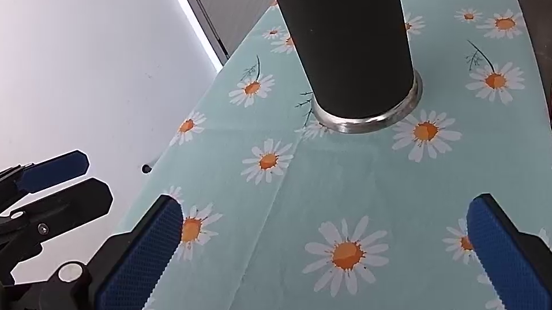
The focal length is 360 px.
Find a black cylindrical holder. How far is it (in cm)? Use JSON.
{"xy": [344, 14], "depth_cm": 26.6}
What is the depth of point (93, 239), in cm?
121.1
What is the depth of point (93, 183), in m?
0.138
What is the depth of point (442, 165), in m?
0.283
